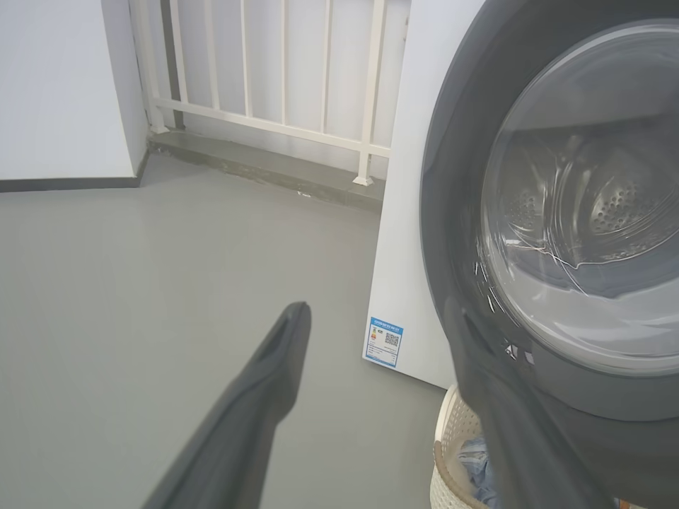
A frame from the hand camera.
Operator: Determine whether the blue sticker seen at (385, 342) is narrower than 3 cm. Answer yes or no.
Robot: No.
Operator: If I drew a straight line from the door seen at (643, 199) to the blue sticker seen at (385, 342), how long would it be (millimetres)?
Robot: That's roughly 467 mm.
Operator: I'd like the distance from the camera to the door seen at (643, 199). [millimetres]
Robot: It's roughly 447 mm from the lens.
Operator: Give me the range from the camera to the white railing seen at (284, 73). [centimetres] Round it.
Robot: That's 121 cm.
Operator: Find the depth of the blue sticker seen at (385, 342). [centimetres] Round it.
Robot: 66 cm or so.
